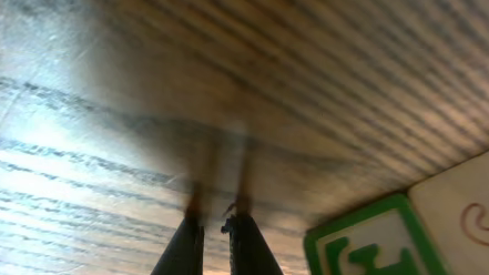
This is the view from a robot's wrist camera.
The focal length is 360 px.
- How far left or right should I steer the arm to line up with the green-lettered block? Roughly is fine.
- 38 mm right.
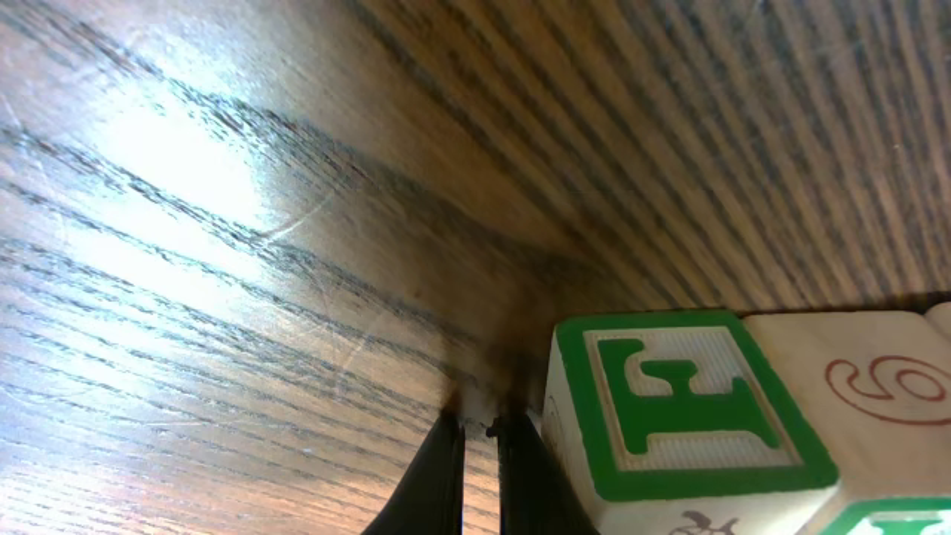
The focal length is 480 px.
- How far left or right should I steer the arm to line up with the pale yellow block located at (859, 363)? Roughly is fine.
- 60 mm right.
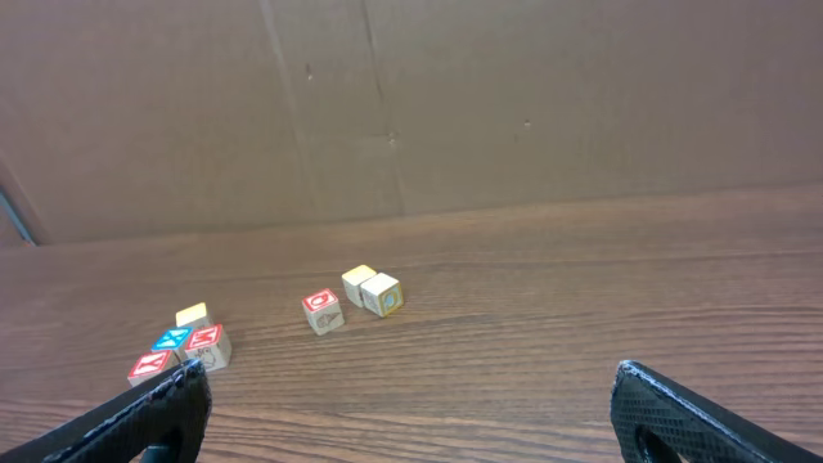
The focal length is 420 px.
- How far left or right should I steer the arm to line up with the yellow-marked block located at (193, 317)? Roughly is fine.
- 228 mm left.
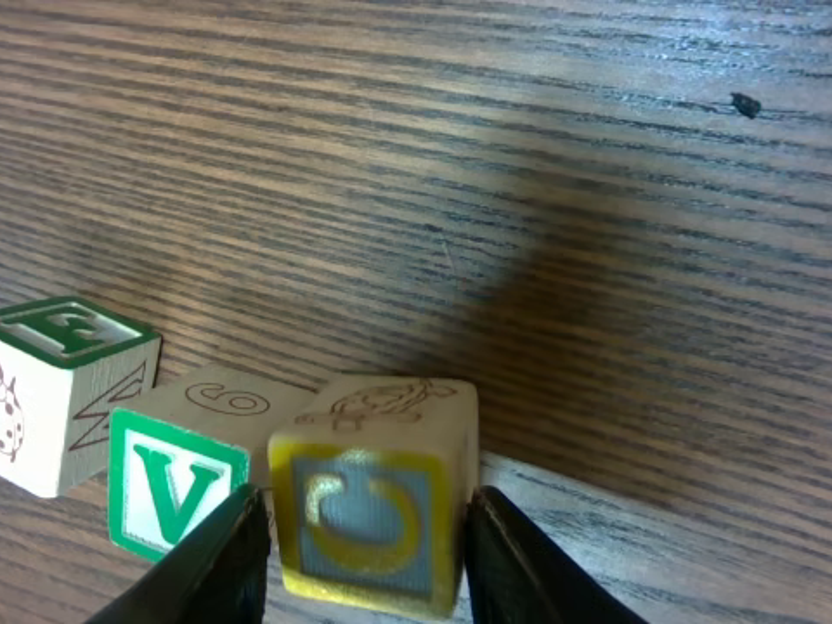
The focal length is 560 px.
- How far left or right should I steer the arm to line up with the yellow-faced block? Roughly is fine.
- 2 mm right.
